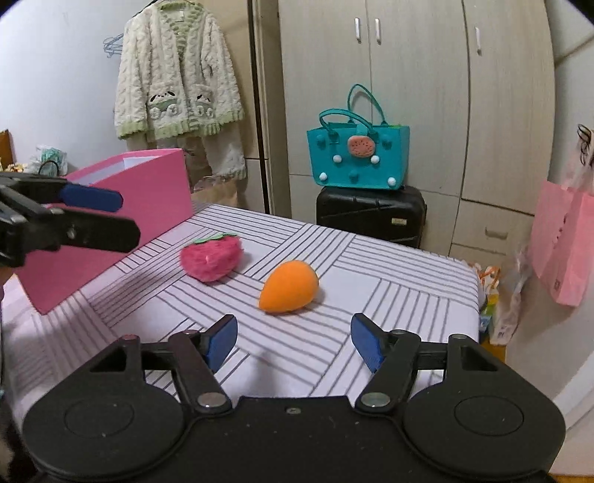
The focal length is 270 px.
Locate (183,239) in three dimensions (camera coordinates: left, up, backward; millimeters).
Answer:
(148, 24, -356)

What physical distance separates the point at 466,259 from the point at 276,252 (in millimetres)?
967

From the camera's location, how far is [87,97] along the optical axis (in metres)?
1.015

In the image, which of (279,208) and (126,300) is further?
(279,208)

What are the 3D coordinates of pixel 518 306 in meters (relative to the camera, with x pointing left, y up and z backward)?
(-0.826, -0.180, -0.746)

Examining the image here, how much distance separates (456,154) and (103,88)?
1.778 metres

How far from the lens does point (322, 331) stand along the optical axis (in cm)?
21.1

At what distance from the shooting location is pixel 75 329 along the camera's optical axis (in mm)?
208

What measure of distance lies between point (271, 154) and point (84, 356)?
1249 mm

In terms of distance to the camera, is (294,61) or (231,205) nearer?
(294,61)

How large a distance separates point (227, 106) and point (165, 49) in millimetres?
393

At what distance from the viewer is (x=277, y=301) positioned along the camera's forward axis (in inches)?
8.57

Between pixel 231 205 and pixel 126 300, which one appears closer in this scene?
pixel 126 300

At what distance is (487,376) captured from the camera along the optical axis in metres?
0.055

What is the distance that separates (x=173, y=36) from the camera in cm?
77.5

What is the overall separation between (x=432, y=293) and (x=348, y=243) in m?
0.123

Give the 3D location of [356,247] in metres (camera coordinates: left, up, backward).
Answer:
(-0.075, 0.012, -0.318)

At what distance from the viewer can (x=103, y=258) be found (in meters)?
0.290

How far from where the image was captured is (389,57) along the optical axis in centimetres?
72.6

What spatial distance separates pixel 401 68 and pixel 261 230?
0.822 meters

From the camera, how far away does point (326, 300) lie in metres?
0.243

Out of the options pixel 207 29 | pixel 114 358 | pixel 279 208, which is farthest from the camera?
pixel 279 208

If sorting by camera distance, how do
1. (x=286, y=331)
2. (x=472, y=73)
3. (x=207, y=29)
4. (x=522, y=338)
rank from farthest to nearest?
1. (x=207, y=29)
2. (x=522, y=338)
3. (x=472, y=73)
4. (x=286, y=331)
